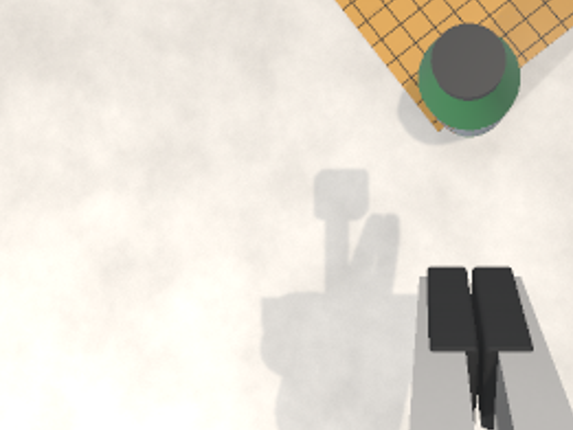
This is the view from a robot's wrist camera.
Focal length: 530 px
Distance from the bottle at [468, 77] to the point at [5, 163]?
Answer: Approx. 15.2 in
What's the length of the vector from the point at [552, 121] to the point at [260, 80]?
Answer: Approx. 8.3 in
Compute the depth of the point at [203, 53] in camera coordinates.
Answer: Approx. 15.9 in
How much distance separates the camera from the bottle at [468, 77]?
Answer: Approx. 7.6 in
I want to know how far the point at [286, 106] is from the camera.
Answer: Approx. 15.2 in
